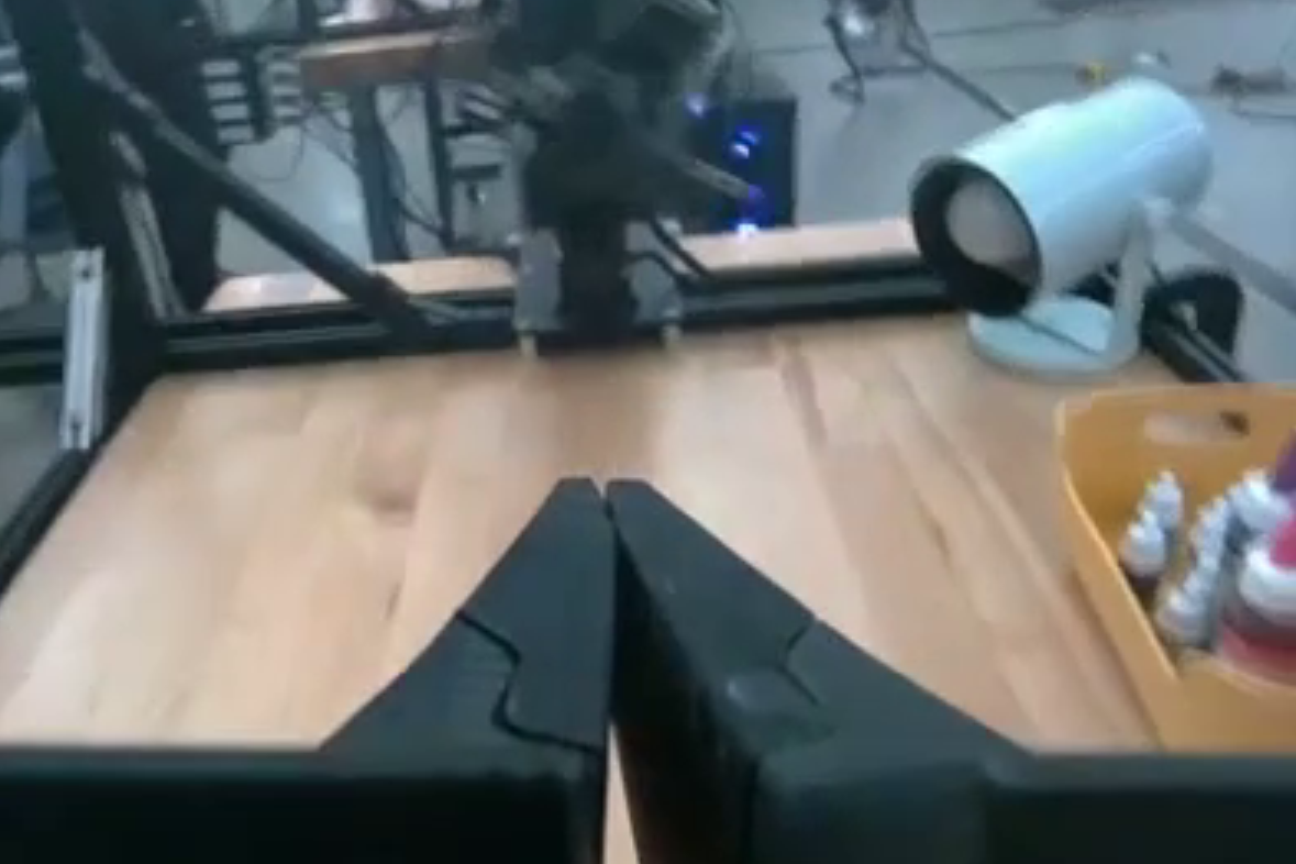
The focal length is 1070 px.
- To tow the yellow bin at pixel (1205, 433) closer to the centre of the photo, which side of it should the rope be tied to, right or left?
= left
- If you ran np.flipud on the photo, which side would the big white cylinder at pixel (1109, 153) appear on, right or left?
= right
